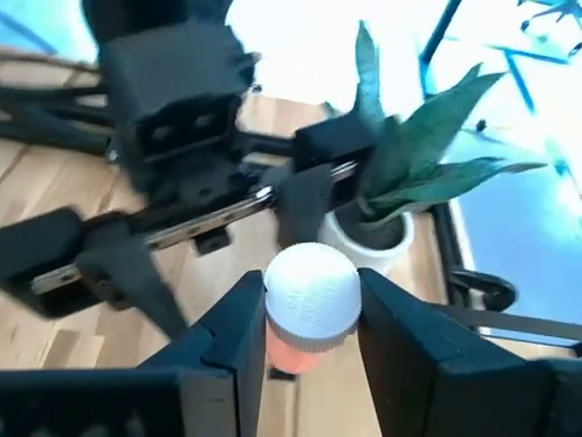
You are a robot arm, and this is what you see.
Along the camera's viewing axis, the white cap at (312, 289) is 0.102m out.
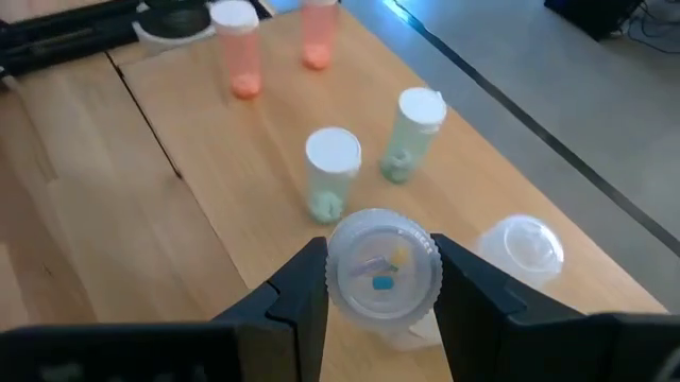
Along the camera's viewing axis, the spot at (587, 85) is 1.911m out.
